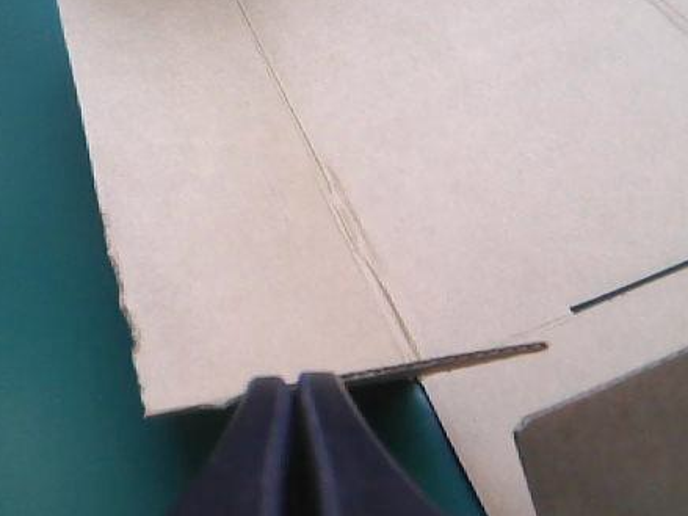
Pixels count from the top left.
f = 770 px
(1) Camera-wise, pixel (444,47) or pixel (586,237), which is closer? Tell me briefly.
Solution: Pretty sure it's pixel (586,237).
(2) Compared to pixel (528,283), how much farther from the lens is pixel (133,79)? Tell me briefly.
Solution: Roughly 51 mm.
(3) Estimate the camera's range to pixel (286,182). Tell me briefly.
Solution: Close to 334 mm.
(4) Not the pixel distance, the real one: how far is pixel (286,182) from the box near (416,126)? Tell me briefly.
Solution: My estimate is 66 mm.
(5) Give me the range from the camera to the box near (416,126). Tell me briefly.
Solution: Approximately 351 mm.
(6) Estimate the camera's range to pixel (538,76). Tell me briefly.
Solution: Close to 358 mm.
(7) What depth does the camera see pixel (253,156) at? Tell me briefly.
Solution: Maybe 338 mm.
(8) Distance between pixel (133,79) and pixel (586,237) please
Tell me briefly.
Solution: It's about 206 mm.
